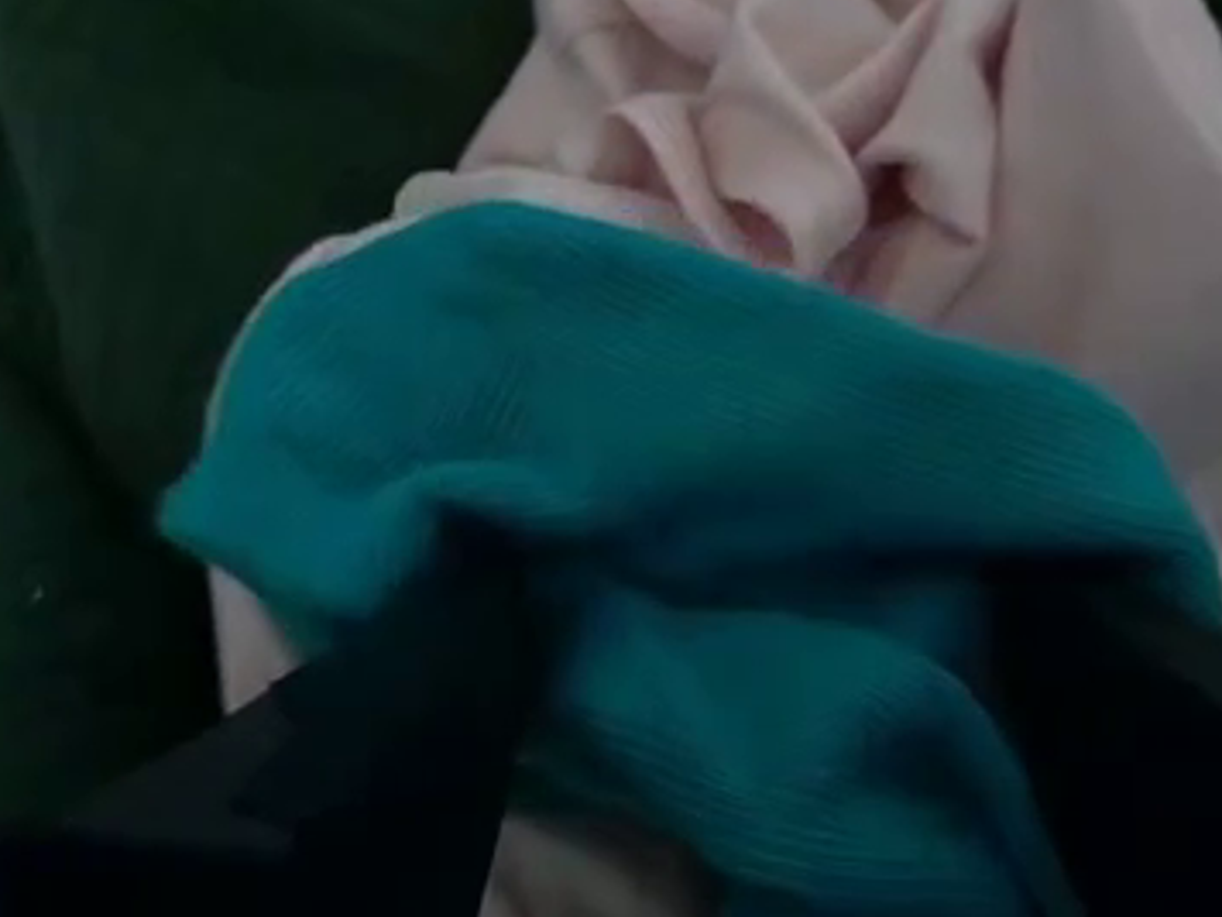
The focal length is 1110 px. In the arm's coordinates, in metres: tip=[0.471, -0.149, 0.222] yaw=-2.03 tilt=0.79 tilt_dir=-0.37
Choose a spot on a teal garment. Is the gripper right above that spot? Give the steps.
Teal garment: pixel (677, 510)
Where the gripper would land: (754, 585)
Gap right in the picture ≈ -0.007 m
Gap up in the picture ≈ 0.002 m
Picture right, in the arm's axes = (cos(yaw), sin(yaw)) = (cos(-2.03), sin(-2.03)) = (-0.443, -0.896)
Picture up, in the arm's axes = (-sin(yaw), cos(yaw)) = (0.896, -0.443)
Move = gap right × picture right + gap up × picture up = -0.007 × (-0.443, -0.896) + 0.002 × (0.896, -0.443) = (0.005, 0.005) m
Goal = tip + move = (0.471, -0.149) + (0.005, 0.005) = (0.476, -0.144) m
Length of the move = √(0.005² + 0.005²) = 0.007 m
Lined up (within 0.02 m)? 0.007 < 0.02, so yes
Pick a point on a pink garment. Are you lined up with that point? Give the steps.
Pink garment: pixel (918, 87)
Where the gripper would land: (754, 585)
Gap right in the picture ≈ 0.020 m
Gap up in the picture ≈ 0.052 m
Picture right, in the arm's axes = (cos(yaw), sin(yaw)) = (cos(-2.03), sin(-2.03)) = (-0.443, -0.896)
Picture up, in the arm's axes = (-sin(yaw), cos(yaw)) = (0.896, -0.443)
Move = gap right × picture right + gap up × picture up = 0.020 × (-0.443, -0.896) + 0.052 × (0.896, -0.443) = (0.038, -0.041) m
Goal = tip + move = (0.471, -0.149) + (0.038, -0.041) = (0.509, -0.190) m
Length of the move = √(0.038² + (-0.041)²) = 0.056 m
Lined up (within 0.02 m)? 0.056 ≥ 0.02, so no
